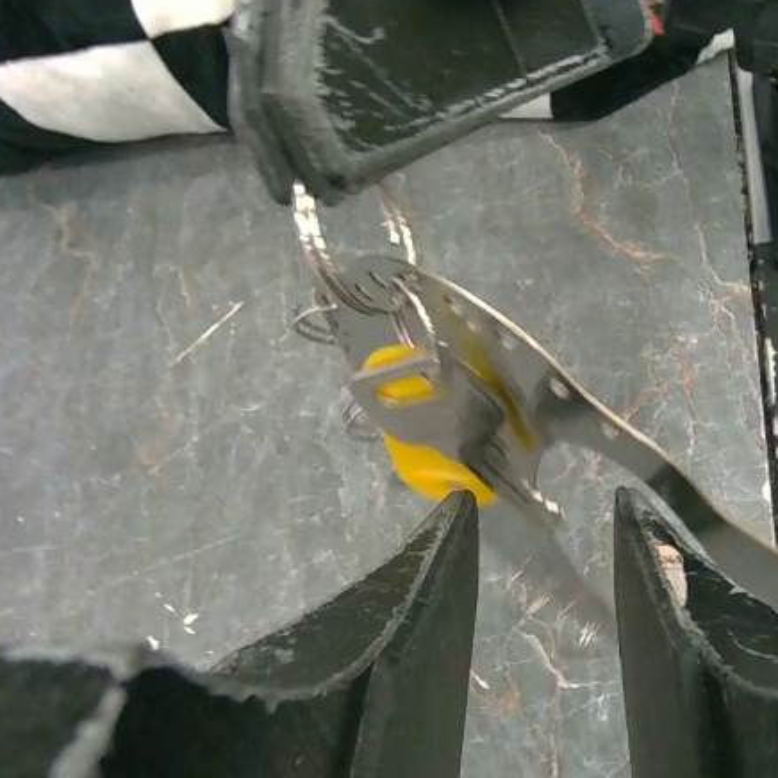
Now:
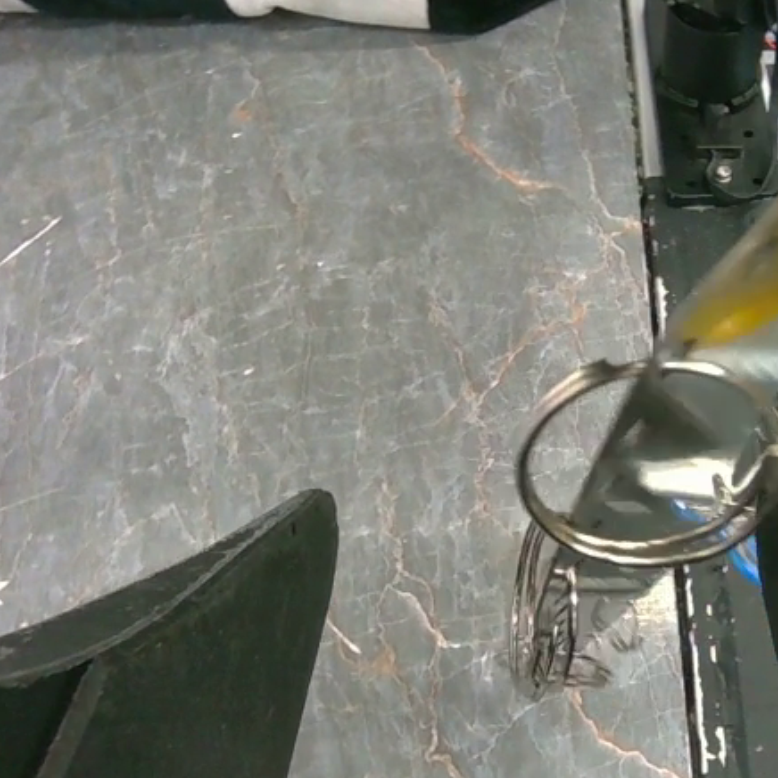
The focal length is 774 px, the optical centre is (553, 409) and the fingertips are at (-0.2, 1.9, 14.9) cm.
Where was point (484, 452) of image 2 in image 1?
[602, 506]
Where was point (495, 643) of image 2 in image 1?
[611, 685]
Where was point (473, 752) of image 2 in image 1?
out of view
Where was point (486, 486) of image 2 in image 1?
[604, 537]
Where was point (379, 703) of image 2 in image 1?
[504, 736]
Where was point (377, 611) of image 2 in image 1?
[504, 651]
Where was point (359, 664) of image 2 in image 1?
[487, 699]
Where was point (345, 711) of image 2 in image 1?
[474, 741]
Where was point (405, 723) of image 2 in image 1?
[528, 756]
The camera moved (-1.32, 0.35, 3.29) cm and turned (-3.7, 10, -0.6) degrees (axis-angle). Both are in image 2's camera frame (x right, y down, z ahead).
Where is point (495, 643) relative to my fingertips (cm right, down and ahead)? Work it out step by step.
In image 1: (611, 685)
Lens distortion: small
Without the rotation = (611, 685) rotated by (3.7, -10, 0.6) degrees = (473, 630)
Shift in x = 473 − 495 = -22 px
Pixels from centre = 473 − 553 = -80 px
Depth = (focal length × move right − pixels from centre × move ahead) / shift = (774 × (-1.32) − (-80) × 3.29) / (-22) = (-1021.68 − (-263.2)) / (-22) = -758.48 / (-22) = 34.5 cm
Right of the camera = (x − centre x) × depth / focal length = (495 − 553) × 34.5 / 774 = -2.6 cm
Down from the camera = (y − centre y) × depth / focal length = (643 − 409) × 34.5 / 774 = 10.4 cm
From the fingertips = (right, down, depth) − fingertips = (-2.6, 10.4, 34.5) − (-0.2, 1.9, 14.9) = (-2.4, 8.5, 19.6) cm
Would the fingertips close on that exact spot? no
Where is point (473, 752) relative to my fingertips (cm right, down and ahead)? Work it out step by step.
In image 1: out of view, so can't triangulate
Depth ≈ 33.1 cm
Right of the camera = (x − centre x) × depth / focal length = (473 − 553) × 33.1 / 774 = -3.4 cm
Down from the camera = (y − centre y) × depth / focal length = (752 − 409) × 33.1 / 774 = 14.7 cm
From the fingertips = (right, down, depth) − fingertips = (-3.4, 14.7, 33.1) − (-0.2, 1.9, 14.9) = (-3.2, 12.8, 18.2) cm
Would the fingertips close on that exact spot? no
